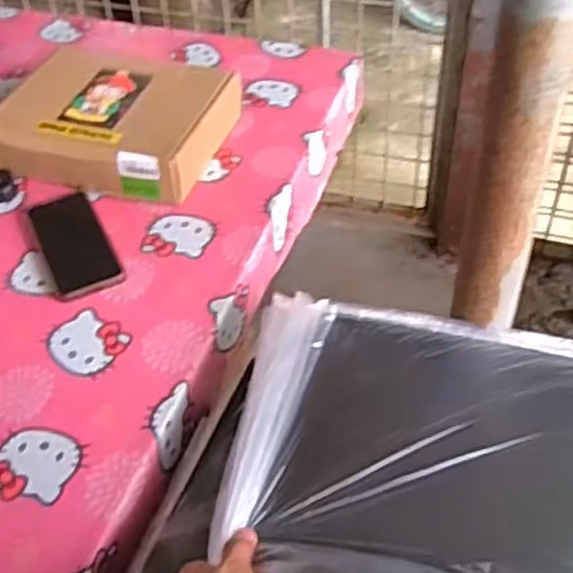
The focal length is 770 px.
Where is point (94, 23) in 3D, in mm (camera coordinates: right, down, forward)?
(-337, -462, 1353)

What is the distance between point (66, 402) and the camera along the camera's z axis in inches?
29.36

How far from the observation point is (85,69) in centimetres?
106.3

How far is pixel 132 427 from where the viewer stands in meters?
0.721

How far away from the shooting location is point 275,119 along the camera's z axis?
1.093 m

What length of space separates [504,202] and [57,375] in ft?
1.497

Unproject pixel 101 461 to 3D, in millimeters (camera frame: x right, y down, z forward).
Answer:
(-168, 159, 698)

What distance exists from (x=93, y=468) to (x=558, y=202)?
0.998 metres

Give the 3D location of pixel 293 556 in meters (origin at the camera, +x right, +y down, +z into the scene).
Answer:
(0.005, 0.191, 0.548)

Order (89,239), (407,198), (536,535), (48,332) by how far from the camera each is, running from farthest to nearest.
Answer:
1. (407,198)
2. (89,239)
3. (48,332)
4. (536,535)

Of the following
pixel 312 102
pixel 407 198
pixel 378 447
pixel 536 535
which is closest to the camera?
pixel 536 535

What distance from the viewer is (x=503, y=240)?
2.166ft

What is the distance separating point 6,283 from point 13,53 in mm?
576

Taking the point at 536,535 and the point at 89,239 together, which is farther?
the point at 89,239

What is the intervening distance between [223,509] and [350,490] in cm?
10.2

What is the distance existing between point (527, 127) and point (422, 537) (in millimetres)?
313

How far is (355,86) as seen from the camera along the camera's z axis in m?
1.181

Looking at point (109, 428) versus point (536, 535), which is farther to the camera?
point (109, 428)

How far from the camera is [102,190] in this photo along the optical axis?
972mm

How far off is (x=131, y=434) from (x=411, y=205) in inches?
34.41

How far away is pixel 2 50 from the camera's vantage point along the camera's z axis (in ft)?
4.230

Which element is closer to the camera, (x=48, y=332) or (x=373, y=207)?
(x=48, y=332)

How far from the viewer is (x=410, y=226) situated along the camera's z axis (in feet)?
4.808
